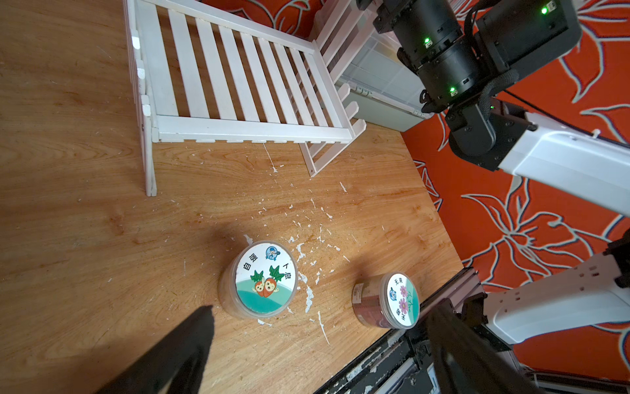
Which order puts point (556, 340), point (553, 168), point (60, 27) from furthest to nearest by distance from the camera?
point (556, 340) > point (60, 27) > point (553, 168)

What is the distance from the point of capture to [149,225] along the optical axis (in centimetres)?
29.4

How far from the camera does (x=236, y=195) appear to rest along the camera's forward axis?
374 millimetres

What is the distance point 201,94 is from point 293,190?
0.748 ft

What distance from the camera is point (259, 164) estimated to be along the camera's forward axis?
16.65 inches

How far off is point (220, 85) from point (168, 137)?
103mm

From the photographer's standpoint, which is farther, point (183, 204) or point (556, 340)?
point (556, 340)

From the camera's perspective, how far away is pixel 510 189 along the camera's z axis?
61.1 cm

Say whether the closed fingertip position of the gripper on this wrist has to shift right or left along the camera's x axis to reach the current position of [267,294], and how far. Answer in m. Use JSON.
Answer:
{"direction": "left", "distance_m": 0.059}

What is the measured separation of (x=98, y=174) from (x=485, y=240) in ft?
2.93

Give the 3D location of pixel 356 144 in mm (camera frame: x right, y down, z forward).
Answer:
(108, -121, 622)

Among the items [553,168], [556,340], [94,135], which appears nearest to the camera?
[553,168]

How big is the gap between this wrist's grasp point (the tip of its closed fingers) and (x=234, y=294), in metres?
0.18

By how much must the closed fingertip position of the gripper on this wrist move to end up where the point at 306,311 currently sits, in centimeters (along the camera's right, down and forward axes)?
(-2.0, 13.5, 26.7)

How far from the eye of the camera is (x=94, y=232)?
0.26 meters

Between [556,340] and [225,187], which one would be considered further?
[556,340]

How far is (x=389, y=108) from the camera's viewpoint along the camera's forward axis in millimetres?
646

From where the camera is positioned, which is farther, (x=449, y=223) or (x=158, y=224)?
(x=449, y=223)

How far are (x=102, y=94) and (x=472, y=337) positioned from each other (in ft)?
1.58

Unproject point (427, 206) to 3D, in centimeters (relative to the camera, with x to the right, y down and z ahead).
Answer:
(34.8, 4.7, 70.4)

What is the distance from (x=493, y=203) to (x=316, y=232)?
0.56 m

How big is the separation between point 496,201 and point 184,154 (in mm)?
789

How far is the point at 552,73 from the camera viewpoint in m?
0.53

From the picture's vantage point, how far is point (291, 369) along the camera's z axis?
318 mm

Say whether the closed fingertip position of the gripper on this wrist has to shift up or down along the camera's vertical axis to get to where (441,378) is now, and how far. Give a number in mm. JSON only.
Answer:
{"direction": "down", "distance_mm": 17}

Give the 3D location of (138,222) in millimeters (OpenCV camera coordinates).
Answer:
(-235, 39, 288)

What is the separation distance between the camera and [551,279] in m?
0.35
